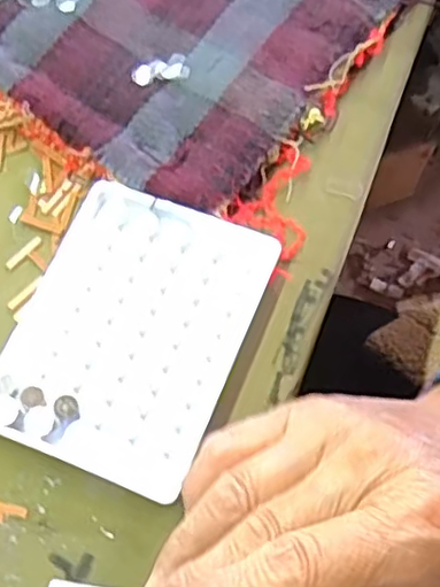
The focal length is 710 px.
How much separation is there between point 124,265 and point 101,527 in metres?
0.119

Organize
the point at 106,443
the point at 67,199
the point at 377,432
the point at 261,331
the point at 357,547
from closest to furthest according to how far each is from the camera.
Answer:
the point at 357,547, the point at 377,432, the point at 106,443, the point at 261,331, the point at 67,199

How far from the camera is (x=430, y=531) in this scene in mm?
193

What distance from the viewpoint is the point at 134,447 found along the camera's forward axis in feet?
0.952

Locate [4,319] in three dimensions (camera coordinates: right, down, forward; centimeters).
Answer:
(-10.0, 1.2, 32.3)

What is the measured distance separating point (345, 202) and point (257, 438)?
0.529ft

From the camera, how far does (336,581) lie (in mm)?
189

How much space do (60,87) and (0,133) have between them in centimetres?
3.8

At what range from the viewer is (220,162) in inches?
13.62

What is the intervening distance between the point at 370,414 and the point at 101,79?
22.7cm

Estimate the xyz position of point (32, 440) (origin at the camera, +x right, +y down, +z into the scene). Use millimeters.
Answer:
(-78, 61, 286)

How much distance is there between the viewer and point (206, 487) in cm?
23.0

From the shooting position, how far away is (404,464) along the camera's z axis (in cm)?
20.5

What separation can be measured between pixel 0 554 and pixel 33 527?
1.7 centimetres

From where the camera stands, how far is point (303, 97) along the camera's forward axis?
1.209 feet

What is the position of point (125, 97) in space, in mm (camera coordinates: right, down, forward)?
(-48, -97, 362)

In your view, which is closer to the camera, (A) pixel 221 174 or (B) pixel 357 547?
(B) pixel 357 547

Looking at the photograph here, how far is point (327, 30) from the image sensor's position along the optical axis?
38.6 cm

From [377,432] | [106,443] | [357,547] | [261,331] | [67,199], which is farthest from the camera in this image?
[67,199]

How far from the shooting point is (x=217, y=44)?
0.381 meters

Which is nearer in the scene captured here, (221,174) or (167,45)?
(221,174)

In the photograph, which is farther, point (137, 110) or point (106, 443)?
point (137, 110)

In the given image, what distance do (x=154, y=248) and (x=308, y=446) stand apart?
14.1cm
